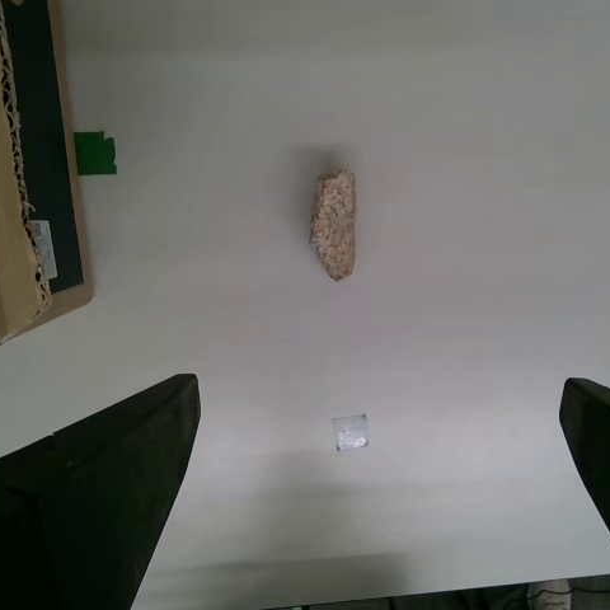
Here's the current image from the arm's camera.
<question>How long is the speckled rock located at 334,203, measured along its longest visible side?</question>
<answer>65 millimeters</answer>
